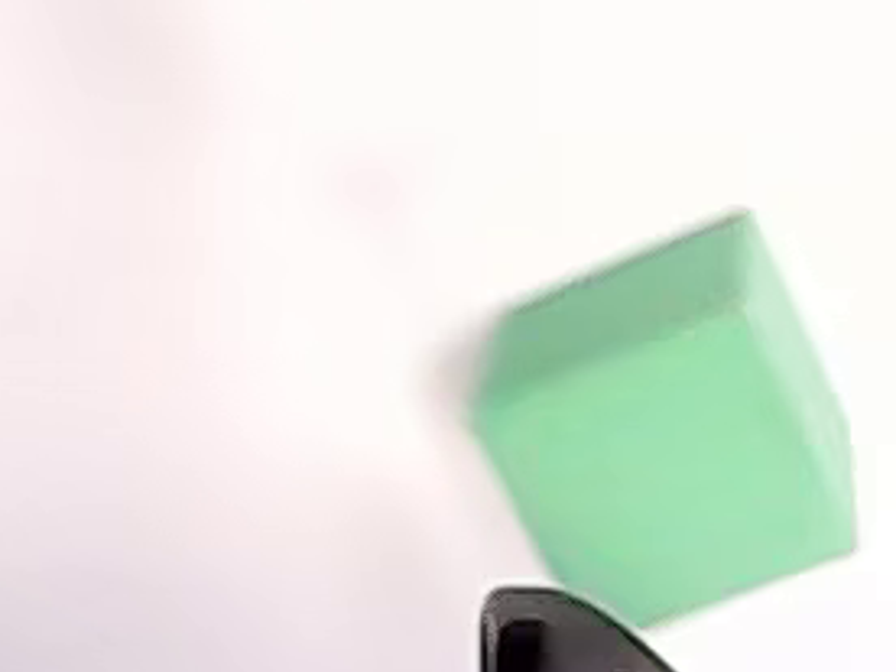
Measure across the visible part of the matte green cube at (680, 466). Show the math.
True size ≈ 2.7 cm
Edges: (594, 273), (736, 593)
Apparent size = sqrt((736 - 594)^2 + (593 - 273)^2) = 350 px
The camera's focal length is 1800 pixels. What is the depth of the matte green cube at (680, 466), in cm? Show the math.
Distance from the camera = focal length * true size / apparent size = 1800 * 2.7 / 350 = 13.9 cm
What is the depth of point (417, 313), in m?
0.142
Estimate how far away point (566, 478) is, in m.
0.131
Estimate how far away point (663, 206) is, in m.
0.134
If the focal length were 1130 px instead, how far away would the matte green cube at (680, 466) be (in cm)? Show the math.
Distance from the camera = focal length * true size / apparent size = 1130 * 2.7 / 350 = 8.7 cm
